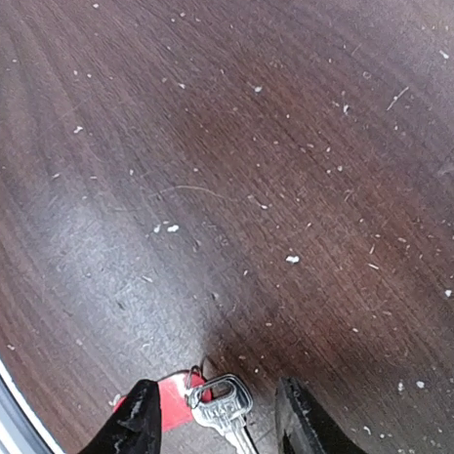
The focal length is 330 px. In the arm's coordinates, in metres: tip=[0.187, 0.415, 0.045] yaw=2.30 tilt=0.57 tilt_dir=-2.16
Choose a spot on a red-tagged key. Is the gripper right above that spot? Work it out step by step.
Red-tagged key: at (176, 412)
Where the gripper would land: (231, 363)
Error right in the image: about -0.024 m
Error up in the image: about -0.025 m
Image right, in the arm's axes = (cos(yaw), sin(yaw)) = (cos(2.30), sin(2.30)) = (-0.666, 0.746)
Image up, in the arm's axes = (-sin(yaw), cos(yaw)) = (-0.746, -0.666)
Move = error right * image right + error up * image up = -0.024 * (-0.666, 0.746) + (-0.025) * (-0.746, -0.666) = (0.035, -0.001) m
Target = tip + move = (0.187, 0.415) + (0.035, -0.001) = (0.222, 0.414) m
Distance to move = sqrt(0.035^2 + (-0.001)^2) = 0.035 m
Lined up (within 0.02 m)? 0.035 >= 0.02, so no
